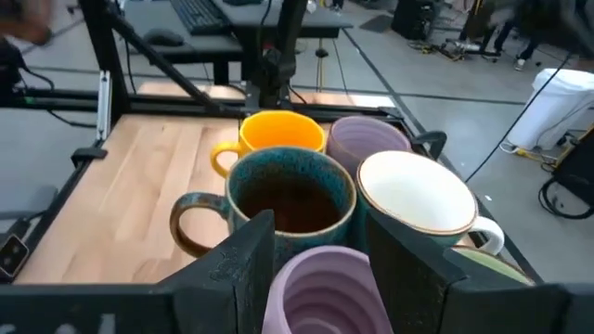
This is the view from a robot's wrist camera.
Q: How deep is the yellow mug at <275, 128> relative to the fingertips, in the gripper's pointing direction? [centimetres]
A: about 24.3 cm
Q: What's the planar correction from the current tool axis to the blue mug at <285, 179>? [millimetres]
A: left: 20 mm and down: 50 mm
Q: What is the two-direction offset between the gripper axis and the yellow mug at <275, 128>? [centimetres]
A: left: 3.4 cm and down: 2.2 cm
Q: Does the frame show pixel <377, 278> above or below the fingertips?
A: below
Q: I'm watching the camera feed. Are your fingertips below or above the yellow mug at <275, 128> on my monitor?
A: below
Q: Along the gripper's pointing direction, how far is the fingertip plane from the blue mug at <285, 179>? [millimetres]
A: about 159 mm
